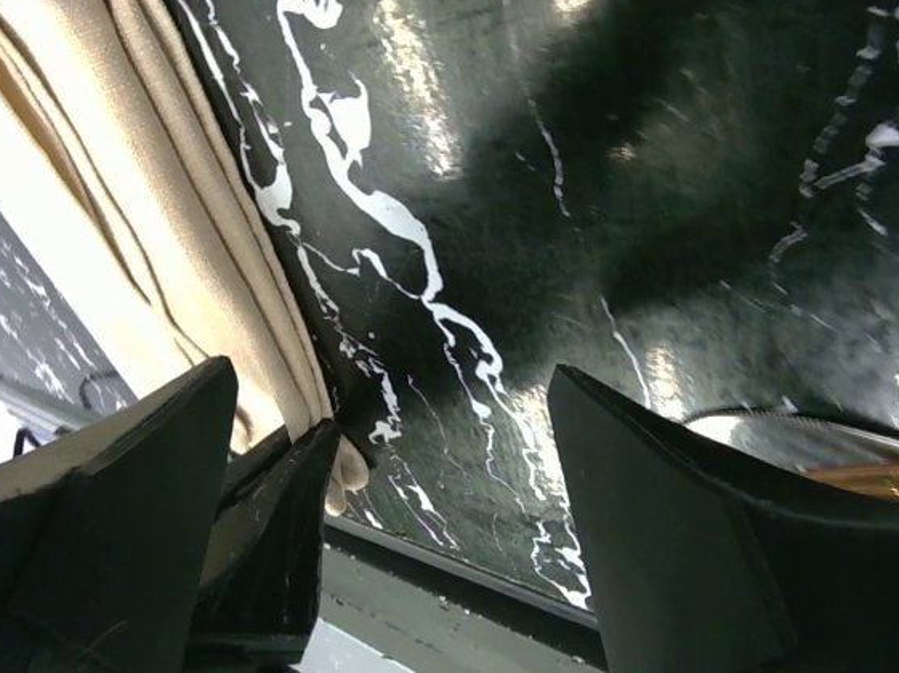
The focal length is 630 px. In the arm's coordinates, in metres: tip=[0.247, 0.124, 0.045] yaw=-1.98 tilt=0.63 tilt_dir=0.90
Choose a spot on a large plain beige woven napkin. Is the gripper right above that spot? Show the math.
Large plain beige woven napkin: at (29, 44)
Going straight down, the gripper lands at: (464, 293)
Error right in the image ≈ -0.143 m
Error up in the image ≈ 0.047 m
Image right, in the arm's axes = (cos(yaw), sin(yaw)) = (cos(-1.98), sin(-1.98)) = (-0.398, -0.917)
Image up, in the arm's axes = (-sin(yaw), cos(yaw)) = (0.917, -0.398)
Move = error right · image right + error up · image up = -0.143 · (-0.398, -0.917) + 0.047 · (0.917, -0.398) = (0.100, 0.112) m
New position = tip + move = (0.247, 0.124) + (0.100, 0.112) = (0.347, 0.236) m
Length of the move = √(0.100² + 0.112²) = 0.150 m
Lined up (within 0.02 m)? 0.150 ≥ 0.02, so no
